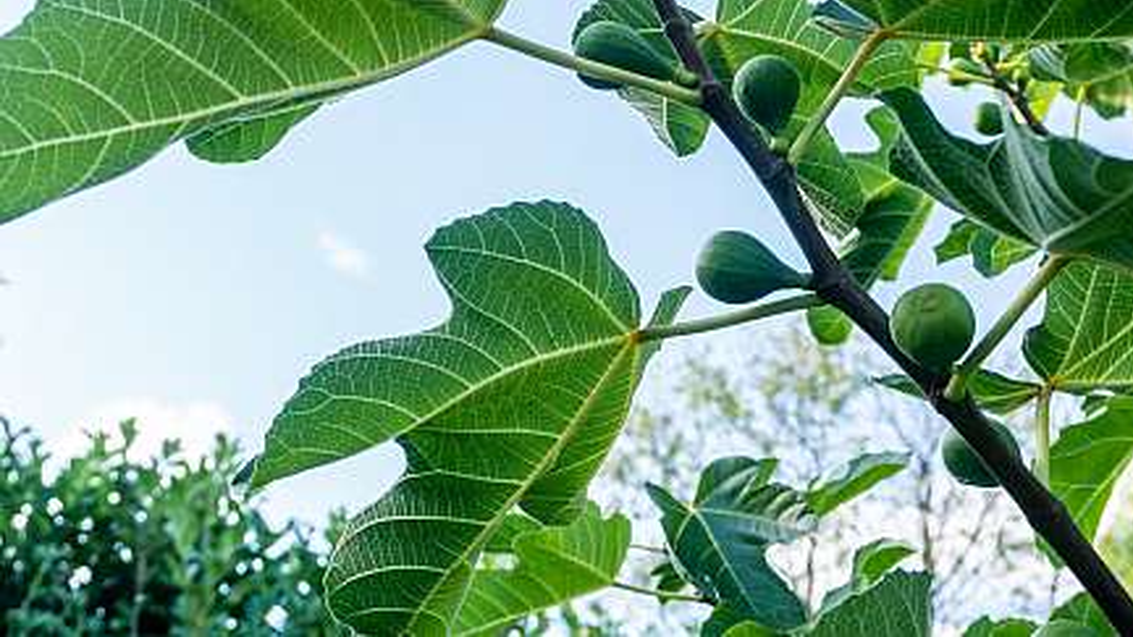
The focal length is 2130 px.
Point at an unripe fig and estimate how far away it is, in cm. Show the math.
Position in the image: (743, 268)
Edge pixels: (698, 260), (809, 281)
Size in pixels = sqrt((809 - 698)^2 + (281 - 260)^2) = 113 px
Actual size ≈ 4.1 cm
Depth = focal length * actual size / size in pixels = 2130 * 4.1 / 113 = 77.3 cm
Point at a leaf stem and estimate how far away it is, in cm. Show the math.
Position in the image: (588, 66)
Edge pixels: (483, 35), (698, 100)
Size in pixels = sqrt((698 - 483)^2 + (100 - 35)^2) = 225 px
Actual size ≈ 8.3 cm
Depth = focal length * actual size / size in pixels = 2130 * 8.3 / 225 = 78.6 cm
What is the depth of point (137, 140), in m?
0.762
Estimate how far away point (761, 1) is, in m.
0.996
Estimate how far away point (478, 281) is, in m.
0.836
